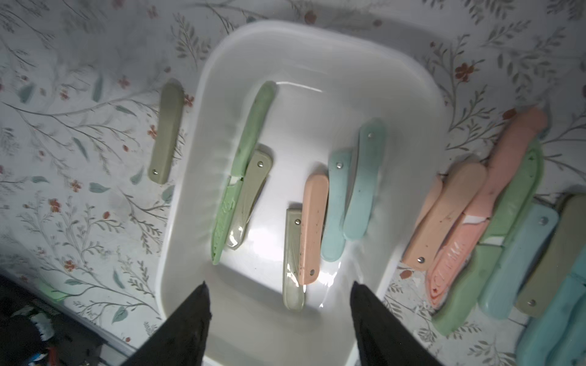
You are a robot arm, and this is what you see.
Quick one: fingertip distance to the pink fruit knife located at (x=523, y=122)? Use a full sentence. The gap from the gripper tips to the pink fruit knife located at (x=523, y=122) is around 21.4 cm.
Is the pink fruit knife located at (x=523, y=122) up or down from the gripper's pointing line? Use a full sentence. For pointing at the pink fruit knife located at (x=523, y=122), the required vertical shift in the end effector's frame is up.
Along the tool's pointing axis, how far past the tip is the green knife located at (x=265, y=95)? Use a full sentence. The approach depth from the fingertips to the green knife located at (x=265, y=95) is about 14.5 cm.
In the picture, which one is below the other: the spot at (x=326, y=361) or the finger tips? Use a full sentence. The spot at (x=326, y=361) appears below the finger tips in the picture.
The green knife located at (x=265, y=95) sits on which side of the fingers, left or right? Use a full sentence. Horizontally, the green knife located at (x=265, y=95) is offset from the gripper to the left.
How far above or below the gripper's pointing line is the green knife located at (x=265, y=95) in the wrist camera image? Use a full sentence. The gripper's vertical error to the green knife located at (x=265, y=95), expressed in its own frame, is 6.7 cm up.
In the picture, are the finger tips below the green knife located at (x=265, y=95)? Yes.
